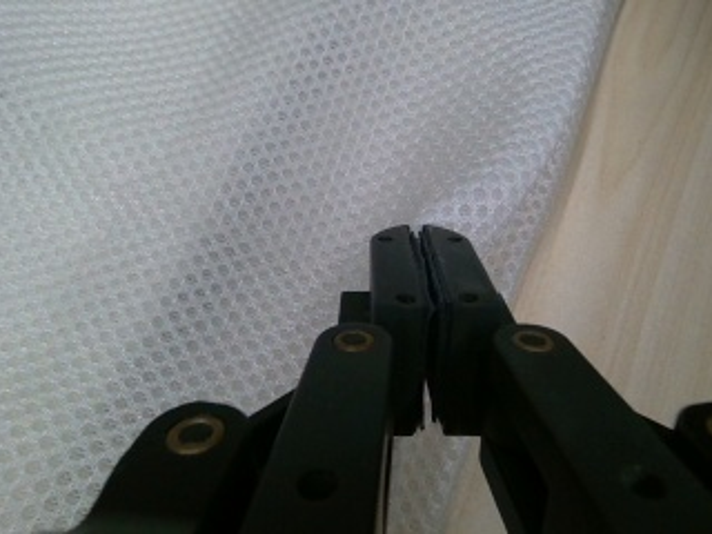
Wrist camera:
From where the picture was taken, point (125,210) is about 0.13 m away.
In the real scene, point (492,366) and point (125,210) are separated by 0.10 m, point to point.
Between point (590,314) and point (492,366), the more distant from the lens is point (590,314).
